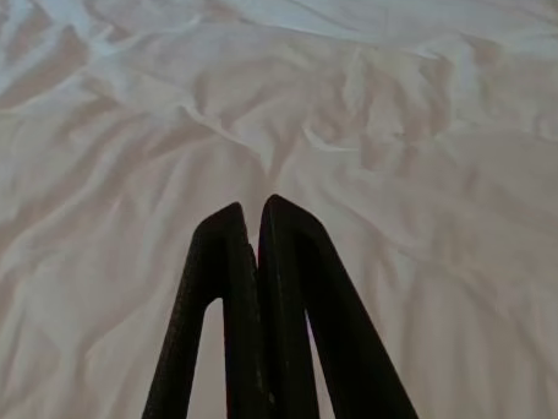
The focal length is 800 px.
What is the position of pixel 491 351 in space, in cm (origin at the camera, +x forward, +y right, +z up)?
(45.2, 11.6, -7.9)

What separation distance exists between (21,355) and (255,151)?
0.234 metres

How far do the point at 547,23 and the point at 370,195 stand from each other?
0.331 metres

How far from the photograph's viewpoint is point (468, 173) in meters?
0.576

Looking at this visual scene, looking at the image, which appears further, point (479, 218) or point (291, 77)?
point (291, 77)

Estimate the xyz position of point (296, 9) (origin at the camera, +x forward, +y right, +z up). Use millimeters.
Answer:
(746, 13, 181)

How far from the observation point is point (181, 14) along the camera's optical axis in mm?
719

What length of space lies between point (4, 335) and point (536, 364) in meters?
0.291

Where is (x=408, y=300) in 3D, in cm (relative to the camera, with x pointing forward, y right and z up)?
(46.9, 7.3, -5.3)

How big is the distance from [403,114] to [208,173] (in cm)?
17.2

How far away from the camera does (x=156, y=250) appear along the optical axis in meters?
0.475

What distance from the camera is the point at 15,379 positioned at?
15.74 inches

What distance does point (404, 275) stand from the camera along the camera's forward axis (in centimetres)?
48.6

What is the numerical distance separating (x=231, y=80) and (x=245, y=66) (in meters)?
0.025

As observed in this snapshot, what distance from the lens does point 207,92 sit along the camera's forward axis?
62.2cm

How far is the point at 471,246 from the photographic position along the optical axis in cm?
51.4

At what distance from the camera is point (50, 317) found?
0.427 meters

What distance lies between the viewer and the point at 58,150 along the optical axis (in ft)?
1.774

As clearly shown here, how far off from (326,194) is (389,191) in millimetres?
44
